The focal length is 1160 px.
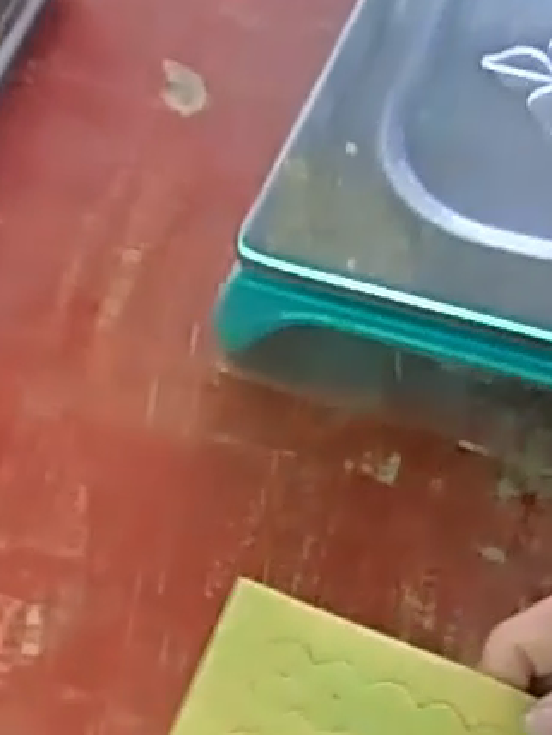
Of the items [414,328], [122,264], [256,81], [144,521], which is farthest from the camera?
[256,81]

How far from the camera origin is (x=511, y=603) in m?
0.519

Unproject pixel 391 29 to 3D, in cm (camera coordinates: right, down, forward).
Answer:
(5.7, -16.0, 58.0)

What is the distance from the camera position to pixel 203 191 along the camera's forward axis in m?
0.672

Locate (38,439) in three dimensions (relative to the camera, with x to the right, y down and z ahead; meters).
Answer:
(-0.118, 0.037, 0.595)

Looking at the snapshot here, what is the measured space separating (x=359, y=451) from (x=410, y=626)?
0.324ft

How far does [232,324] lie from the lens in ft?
1.817

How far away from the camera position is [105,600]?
0.536 m

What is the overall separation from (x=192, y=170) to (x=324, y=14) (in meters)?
0.179

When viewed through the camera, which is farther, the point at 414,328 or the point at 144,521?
the point at 144,521

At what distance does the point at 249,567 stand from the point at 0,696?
0.405 feet

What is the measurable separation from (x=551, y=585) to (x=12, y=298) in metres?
0.324

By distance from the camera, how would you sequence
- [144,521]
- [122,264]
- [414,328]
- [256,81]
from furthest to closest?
[256,81], [122,264], [144,521], [414,328]

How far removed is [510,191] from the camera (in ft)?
1.718

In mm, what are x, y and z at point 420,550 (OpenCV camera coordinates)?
(68, 86, 536)

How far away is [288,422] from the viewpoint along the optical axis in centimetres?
57.4

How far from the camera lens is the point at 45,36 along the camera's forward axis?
75.8 centimetres

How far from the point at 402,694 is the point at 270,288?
0.219 metres

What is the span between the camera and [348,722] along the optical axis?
1.181 ft

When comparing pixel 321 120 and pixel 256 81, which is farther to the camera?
pixel 256 81

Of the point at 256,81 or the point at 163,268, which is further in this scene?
the point at 256,81

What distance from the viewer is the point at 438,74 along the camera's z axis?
22.40 inches

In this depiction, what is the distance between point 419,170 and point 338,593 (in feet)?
0.642
